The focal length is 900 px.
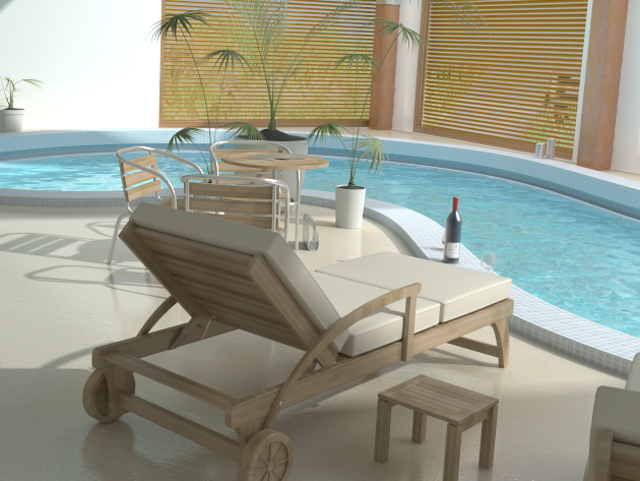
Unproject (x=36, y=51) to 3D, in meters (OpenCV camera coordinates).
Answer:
(-4.26, -2.83, 13.12)

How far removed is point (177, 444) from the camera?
332cm

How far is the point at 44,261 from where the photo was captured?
5.76 meters

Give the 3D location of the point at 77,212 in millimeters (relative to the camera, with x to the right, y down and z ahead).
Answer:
(-2033, -236, 7430)

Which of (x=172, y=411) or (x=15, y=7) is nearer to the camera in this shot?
(x=172, y=411)

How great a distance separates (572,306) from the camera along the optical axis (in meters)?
6.45

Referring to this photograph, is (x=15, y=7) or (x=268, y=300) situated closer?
(x=268, y=300)

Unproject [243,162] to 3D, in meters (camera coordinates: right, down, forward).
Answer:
(-0.48, -0.49, 5.61)

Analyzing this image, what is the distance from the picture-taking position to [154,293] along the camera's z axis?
205 inches

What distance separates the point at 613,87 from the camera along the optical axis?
11.7m

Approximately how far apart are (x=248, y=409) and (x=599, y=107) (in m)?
9.81

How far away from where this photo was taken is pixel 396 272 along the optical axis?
4225mm

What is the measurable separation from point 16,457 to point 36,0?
1119 centimetres

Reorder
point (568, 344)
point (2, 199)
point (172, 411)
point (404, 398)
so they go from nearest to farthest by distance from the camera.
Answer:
1. point (404, 398)
2. point (172, 411)
3. point (568, 344)
4. point (2, 199)

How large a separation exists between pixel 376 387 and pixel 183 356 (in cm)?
92

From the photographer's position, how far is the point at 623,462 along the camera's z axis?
1.72 metres

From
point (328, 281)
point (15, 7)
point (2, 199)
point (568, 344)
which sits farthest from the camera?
point (15, 7)

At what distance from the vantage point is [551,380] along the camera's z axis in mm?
4242

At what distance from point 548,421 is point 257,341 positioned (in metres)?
1.45

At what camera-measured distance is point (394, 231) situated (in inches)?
289

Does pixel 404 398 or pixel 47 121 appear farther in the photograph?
pixel 47 121

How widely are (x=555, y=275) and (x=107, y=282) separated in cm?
369

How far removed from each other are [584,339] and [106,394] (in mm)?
2433
